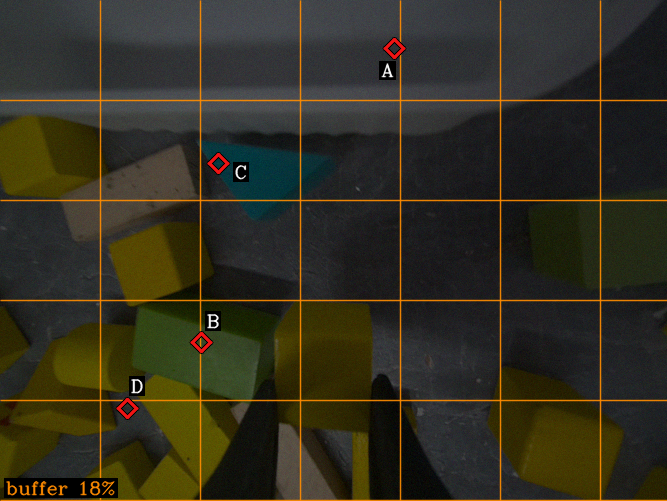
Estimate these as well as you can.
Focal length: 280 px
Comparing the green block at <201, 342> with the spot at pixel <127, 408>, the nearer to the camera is the green block at <201, 342>.
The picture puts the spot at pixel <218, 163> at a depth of 4in.
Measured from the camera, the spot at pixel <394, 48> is 5in away.
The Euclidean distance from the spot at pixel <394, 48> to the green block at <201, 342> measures 6in.
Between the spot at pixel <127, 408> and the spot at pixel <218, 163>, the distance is 6in.
